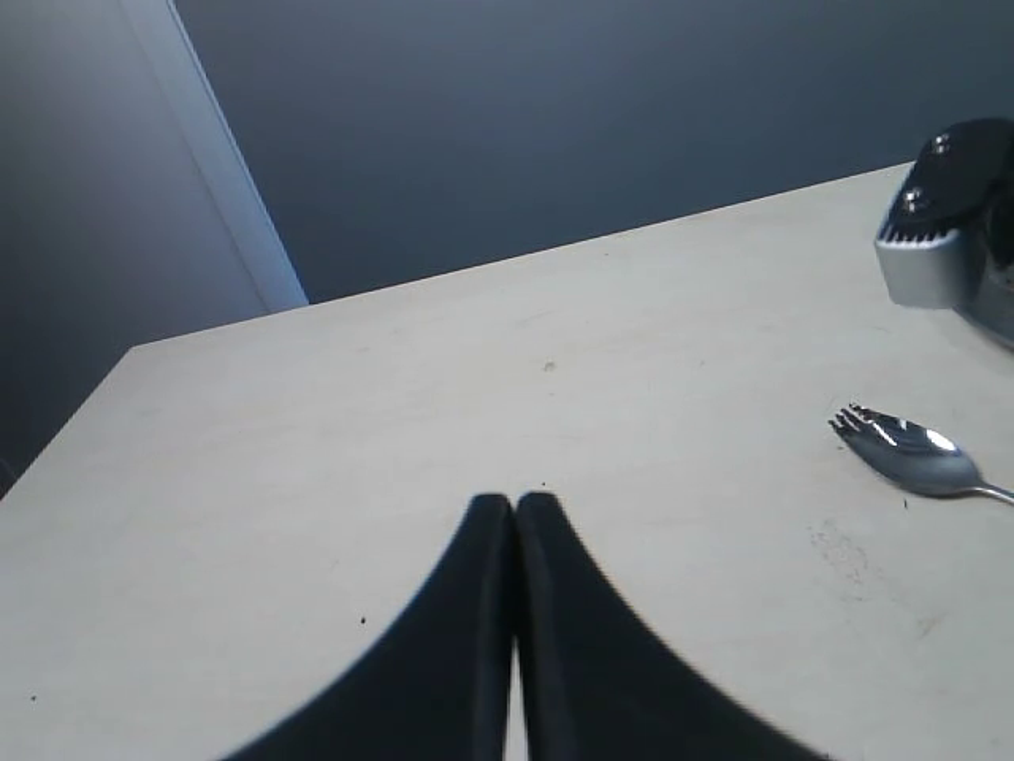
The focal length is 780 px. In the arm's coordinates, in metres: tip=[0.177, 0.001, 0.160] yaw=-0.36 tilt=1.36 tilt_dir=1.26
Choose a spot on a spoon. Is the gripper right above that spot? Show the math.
Spoon: at (911, 457)
Where the gripper would land: below the image
Error right in the image ≈ 0.153 m
Error up in the image ≈ 0.201 m
Image right, in the arm's axes = (cos(yaw), sin(yaw)) = (cos(-0.36), sin(-0.36)) = (0.936, -0.352)
Image up, in the arm's axes = (-sin(yaw), cos(yaw)) = (0.352, 0.936)
Move = error right * image right + error up * image up = 0.153 * (0.936, -0.352) + 0.201 * (0.352, 0.936) = (0.214, 0.134) m
Goal = tip + move = (0.177, 0.001) + (0.214, 0.134) = (0.391, 0.135) m
Distance to move = sqrt(0.214^2 + 0.134^2) = 0.252 m
Lined up (within 0.02 m)? 0.252 >= 0.02, so no
